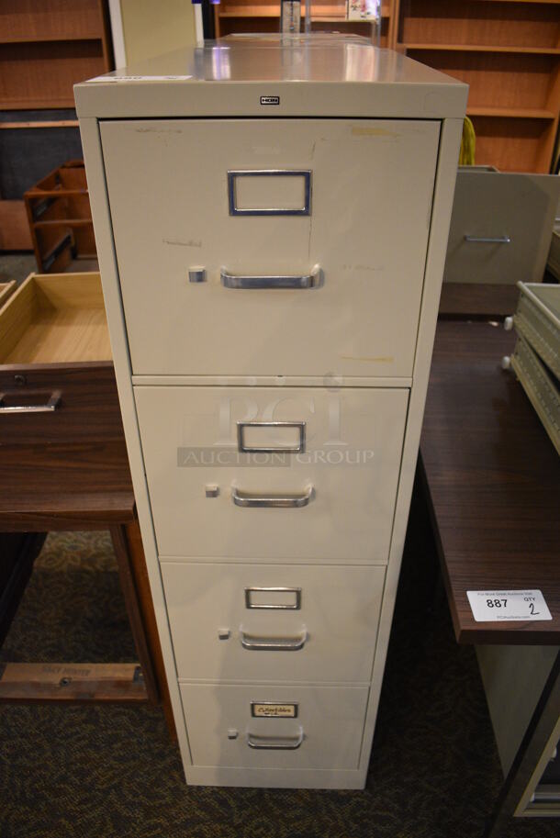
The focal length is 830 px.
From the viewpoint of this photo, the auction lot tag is 119.0 cm away.
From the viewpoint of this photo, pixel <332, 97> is 95.9 cm away.
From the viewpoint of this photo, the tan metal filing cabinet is 113.3 cm away.
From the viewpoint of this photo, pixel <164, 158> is 99.4 cm away.
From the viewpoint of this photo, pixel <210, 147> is 98.6 cm away.
